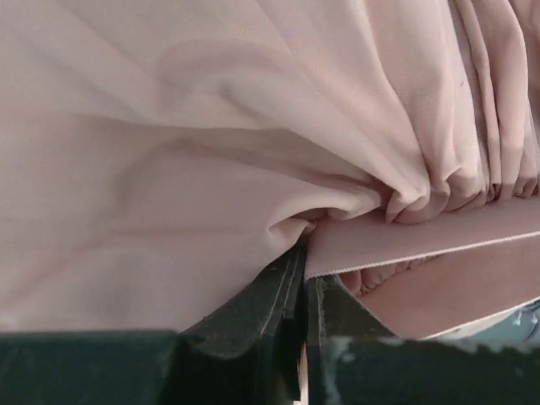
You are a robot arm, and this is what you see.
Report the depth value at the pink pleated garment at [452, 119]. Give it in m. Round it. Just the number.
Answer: 0.13
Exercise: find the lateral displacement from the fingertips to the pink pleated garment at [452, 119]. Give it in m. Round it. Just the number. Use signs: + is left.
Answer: -0.04
